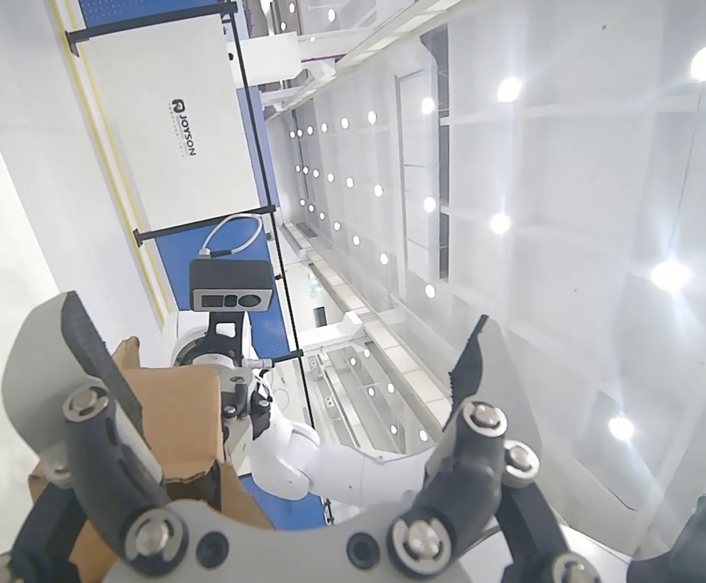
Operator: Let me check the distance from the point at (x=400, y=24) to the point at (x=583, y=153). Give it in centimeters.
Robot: 288.4cm
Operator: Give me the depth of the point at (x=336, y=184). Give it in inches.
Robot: 321.3in
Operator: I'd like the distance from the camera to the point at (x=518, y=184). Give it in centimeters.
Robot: 477.2cm
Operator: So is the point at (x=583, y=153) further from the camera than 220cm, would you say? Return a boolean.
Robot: true
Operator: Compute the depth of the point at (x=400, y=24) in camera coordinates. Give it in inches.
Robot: 192.3in
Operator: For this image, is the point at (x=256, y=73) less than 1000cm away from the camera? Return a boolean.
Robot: true
